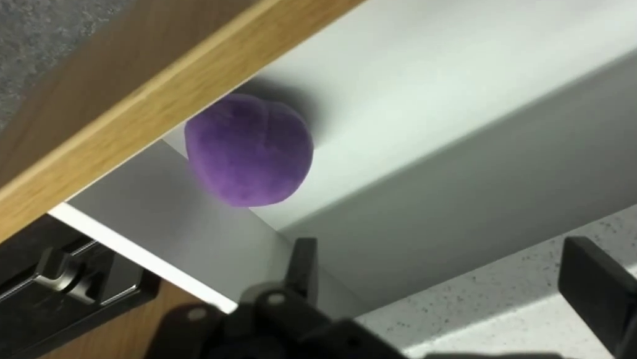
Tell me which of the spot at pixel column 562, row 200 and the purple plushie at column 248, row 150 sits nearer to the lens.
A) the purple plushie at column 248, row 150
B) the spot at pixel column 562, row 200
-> A
